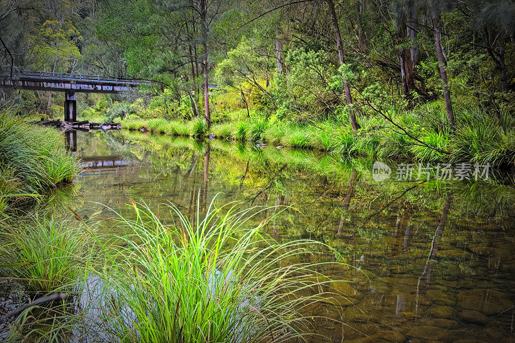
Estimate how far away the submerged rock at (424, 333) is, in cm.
228.1
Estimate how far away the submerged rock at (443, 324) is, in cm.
238.3
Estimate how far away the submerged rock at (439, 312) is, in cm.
251.6
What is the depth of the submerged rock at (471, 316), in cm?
245.5
